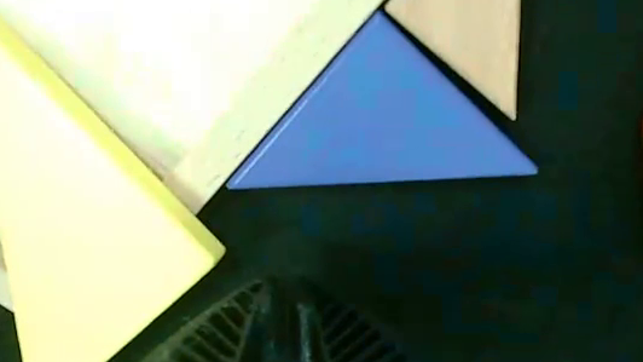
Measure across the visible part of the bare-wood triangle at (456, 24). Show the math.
Real span: about 2.3 cm
Opposite edges: (398, 22), (519, 27)
Span in pixels = sqrt((519 - 398)^2 + (27 - 22)^2) = 121 px
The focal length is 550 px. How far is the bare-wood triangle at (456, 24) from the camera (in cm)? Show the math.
Depth = focal length * real span / span in pixels = 550 * 2.3 / 121 = 10.5 cm
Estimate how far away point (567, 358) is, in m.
0.149
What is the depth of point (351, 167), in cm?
11.8
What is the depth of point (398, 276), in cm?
13.8
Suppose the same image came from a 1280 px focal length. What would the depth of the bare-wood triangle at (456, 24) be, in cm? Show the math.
Depth = focal length * real span / span in pixels = 1280 * 2.3 / 121 = 24.3 cm
